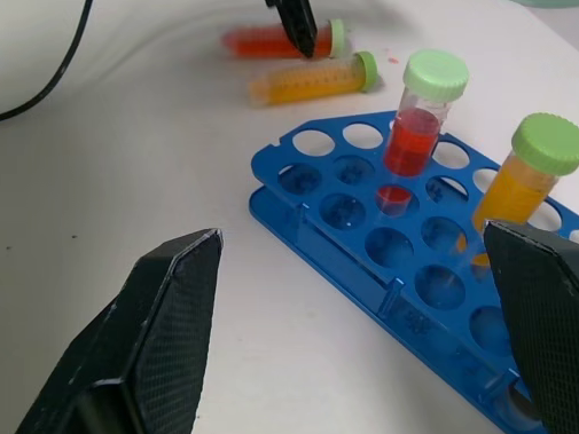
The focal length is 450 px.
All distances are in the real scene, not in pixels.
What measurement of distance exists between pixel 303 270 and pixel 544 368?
21.8cm

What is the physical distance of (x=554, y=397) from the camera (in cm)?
7.2

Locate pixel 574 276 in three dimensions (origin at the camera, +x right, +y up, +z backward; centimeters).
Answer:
(4.5, -0.9, -6.9)

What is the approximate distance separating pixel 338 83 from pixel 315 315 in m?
0.212

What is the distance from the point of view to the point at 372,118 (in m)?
0.319

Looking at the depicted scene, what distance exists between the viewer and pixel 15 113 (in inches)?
13.84

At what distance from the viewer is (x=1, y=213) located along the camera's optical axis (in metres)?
0.301

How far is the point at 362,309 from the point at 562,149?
13.9 cm

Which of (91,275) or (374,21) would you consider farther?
(374,21)

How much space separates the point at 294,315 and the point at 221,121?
0.175 m

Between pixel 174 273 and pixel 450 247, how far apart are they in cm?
21.7

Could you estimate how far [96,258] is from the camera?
0.934 feet

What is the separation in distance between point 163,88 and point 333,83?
0.470 feet

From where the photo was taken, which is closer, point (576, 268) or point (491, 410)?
point (576, 268)

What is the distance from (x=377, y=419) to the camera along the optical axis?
0.236m

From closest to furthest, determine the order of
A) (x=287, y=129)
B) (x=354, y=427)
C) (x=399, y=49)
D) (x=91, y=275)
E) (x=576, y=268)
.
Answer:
(x=576, y=268), (x=354, y=427), (x=91, y=275), (x=287, y=129), (x=399, y=49)

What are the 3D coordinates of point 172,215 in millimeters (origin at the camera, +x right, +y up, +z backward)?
(-78, 1, -308)

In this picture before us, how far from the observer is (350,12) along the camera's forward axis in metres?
0.487

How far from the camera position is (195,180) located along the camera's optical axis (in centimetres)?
32.8

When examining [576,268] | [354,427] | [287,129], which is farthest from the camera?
[287,129]

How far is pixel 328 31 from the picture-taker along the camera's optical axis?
1.347 feet

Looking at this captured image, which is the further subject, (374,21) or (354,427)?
(374,21)

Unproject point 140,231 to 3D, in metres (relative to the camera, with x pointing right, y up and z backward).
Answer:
(-0.096, -0.010, -0.298)
